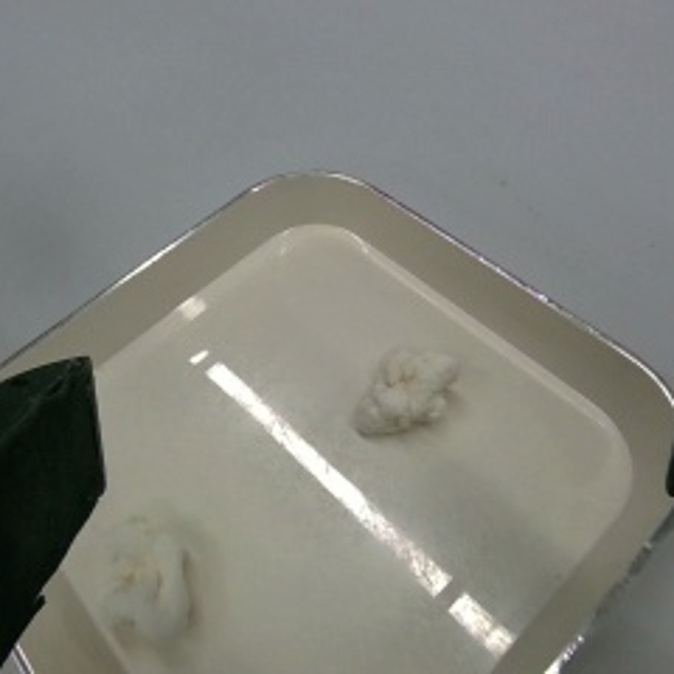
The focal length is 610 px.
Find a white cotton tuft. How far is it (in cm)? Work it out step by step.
Pixel: (405, 400)
Opposite edges: (388, 433), (430, 351)
Size in pixels = sqrt((430 - 388)^2 + (433 - 351)^2) = 92 px
True size ≈ 2.4 cm
Depth = focal length * true size / size in pixels = 610 * 2.4 / 92 = 15.9 cm
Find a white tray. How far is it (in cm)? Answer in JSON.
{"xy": [425, 551], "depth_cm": 14.6}
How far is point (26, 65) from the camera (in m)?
0.295
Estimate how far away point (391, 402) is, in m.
0.156
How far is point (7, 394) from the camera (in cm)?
7.8
